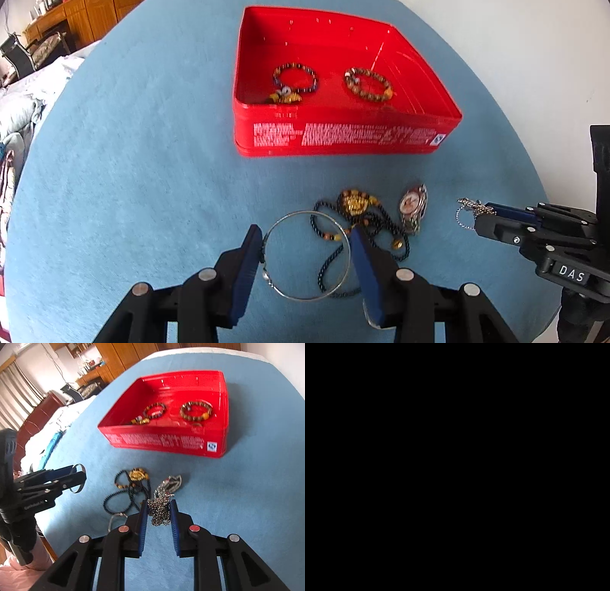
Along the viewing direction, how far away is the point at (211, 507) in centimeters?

about 16.7 cm

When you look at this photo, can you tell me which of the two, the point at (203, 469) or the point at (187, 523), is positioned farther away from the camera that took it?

the point at (203, 469)

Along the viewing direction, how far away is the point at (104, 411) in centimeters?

about 43.3 cm

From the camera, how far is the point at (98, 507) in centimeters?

about 22.8 cm

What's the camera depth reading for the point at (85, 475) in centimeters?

about 17.3 cm

